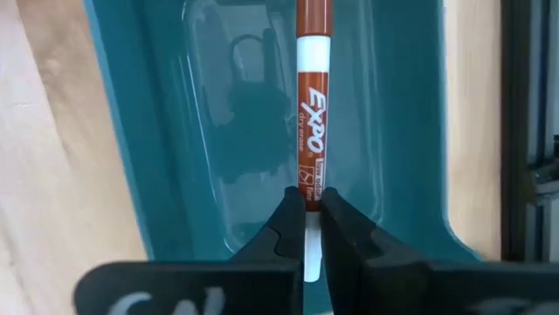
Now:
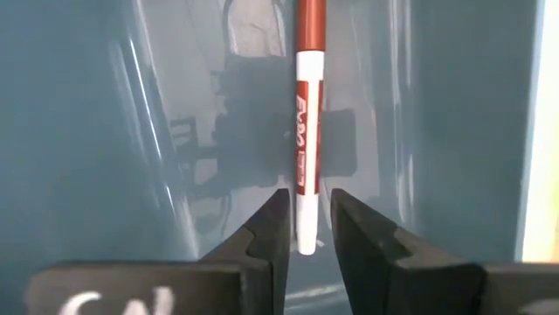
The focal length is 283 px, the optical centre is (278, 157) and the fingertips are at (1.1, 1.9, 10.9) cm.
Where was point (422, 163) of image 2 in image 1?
[388, 157]
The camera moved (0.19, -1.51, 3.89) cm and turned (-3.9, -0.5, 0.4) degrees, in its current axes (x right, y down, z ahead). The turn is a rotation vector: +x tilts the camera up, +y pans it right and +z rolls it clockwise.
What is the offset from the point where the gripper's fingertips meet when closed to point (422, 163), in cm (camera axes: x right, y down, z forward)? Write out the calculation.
In image 1: (388, 157)
Lens distortion: small
Without the rotation = (388, 157) rotated by (3.9, 0.5, -0.4) degrees = (391, 137)
Parallax in x = 391 - 422 = -31 px
Pixels from centre = 391 - 278 = 113 px
Depth = (focal length × move right - pixels from centre × move ahead) / parallax = (283 × 0.19 - 113 × 3.89) / (-31) = (53.77 - 439.57) / (-31) = -385.8 / (-31) = 12.4 cm
Right of the camera = (x - centre x) × depth / focal length = (422 - 278) × 12.4 / 283 = 6.3 cm
Down from the camera = (y - centre y) × depth / focal length = (163 - 157) × 12.4 / 283 = 0.3 cm
From the fingertips = (right, down, depth) - fingertips = (6.3, 0.3, 12.4) - (1.1, 1.9, 10.9) = (5.2, -1.6, 1.5) cm
Between the fingers? no
